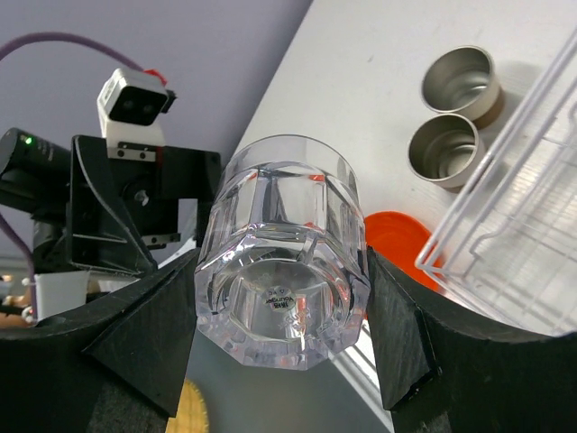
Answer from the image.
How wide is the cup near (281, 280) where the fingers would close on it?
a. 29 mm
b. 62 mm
b.
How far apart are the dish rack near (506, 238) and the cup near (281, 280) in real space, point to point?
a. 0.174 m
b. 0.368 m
b.
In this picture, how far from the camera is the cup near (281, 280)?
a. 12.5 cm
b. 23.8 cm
a.
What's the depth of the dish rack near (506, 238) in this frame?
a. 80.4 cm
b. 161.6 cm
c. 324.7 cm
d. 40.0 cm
d.
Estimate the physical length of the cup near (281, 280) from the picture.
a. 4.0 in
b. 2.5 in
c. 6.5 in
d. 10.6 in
a.
